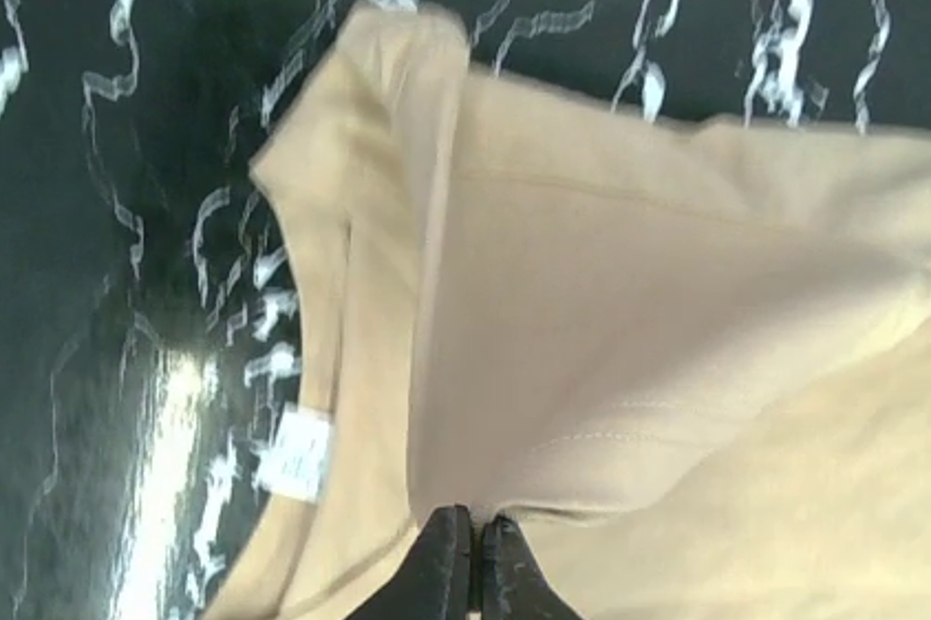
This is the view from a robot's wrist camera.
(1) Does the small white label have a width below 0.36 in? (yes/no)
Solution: No
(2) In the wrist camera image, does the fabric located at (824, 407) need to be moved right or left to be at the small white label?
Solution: left
